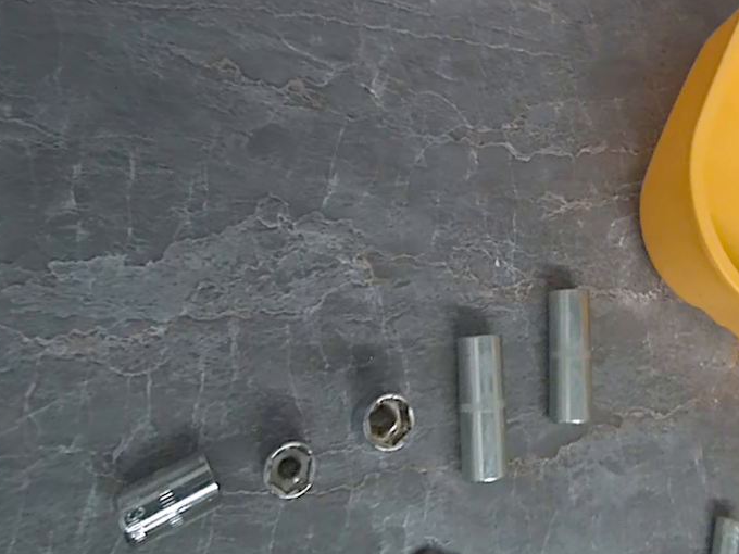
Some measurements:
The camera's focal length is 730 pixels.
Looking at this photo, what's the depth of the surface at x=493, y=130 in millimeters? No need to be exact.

297 millimetres

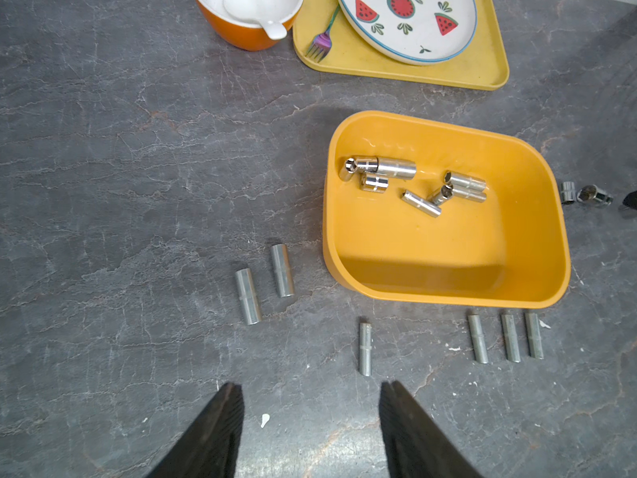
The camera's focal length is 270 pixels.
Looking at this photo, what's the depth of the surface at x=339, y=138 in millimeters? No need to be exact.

244 millimetres

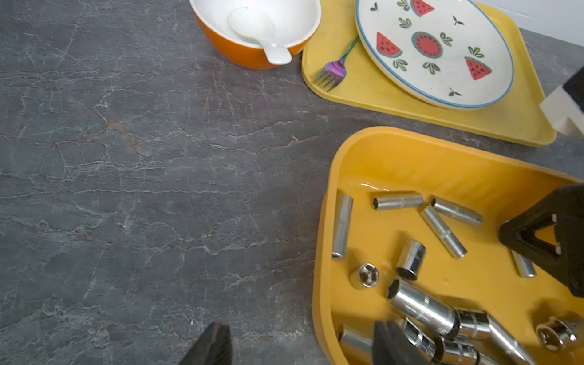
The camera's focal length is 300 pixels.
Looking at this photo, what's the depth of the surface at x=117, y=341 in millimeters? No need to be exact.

192 millimetres

